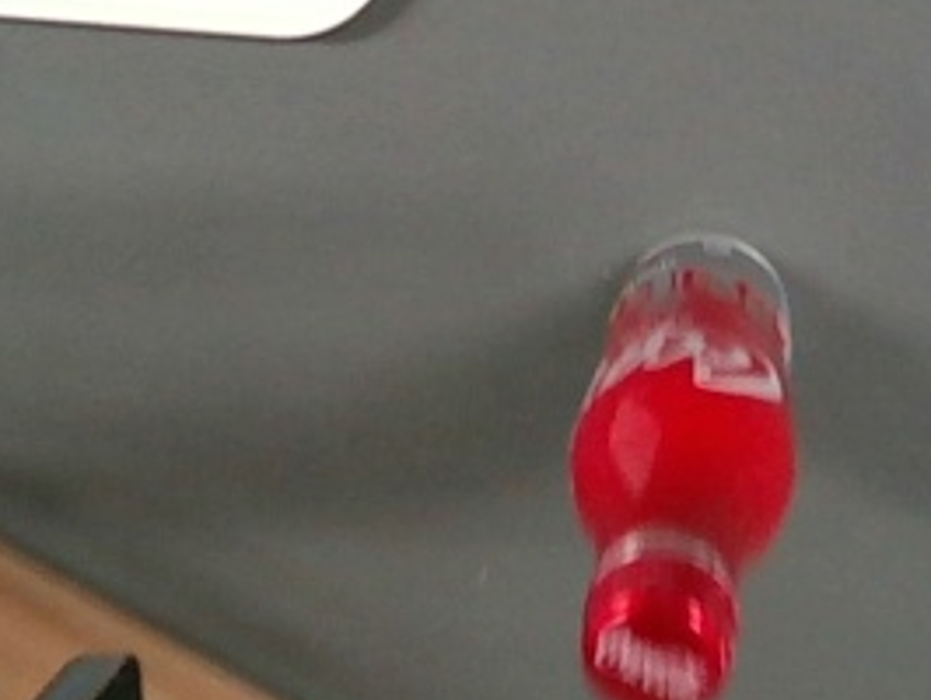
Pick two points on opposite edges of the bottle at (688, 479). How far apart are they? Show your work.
Real size ≈ 4.8 cm
Endpoints: (575, 479), (792, 479)
Size in pixels = 792 − 575 = 217 px
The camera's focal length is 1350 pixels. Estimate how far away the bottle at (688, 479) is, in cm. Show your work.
Distance = focal length × real size / size in pixels = 1350 × 4.8 / 217 = 29.9 cm
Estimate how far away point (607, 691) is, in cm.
24.1
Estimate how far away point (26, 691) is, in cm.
40.3
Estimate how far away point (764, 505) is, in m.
0.291
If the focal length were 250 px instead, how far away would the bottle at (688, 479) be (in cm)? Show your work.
Distance = focal length × real size / size in pixels = 250 × 4.8 / 217 = 5.5 cm
